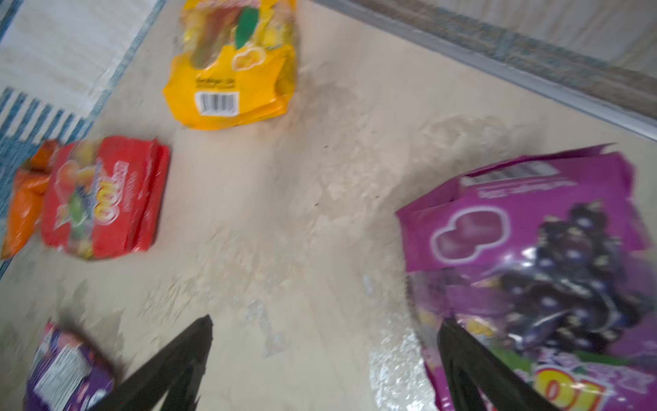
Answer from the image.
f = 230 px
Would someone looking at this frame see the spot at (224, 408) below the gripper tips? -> yes
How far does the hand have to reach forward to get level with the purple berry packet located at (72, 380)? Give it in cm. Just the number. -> 9.7
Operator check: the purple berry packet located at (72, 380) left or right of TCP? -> left
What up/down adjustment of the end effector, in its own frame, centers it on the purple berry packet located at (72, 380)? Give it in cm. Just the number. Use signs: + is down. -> 21.1
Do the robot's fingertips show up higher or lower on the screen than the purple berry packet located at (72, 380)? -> higher
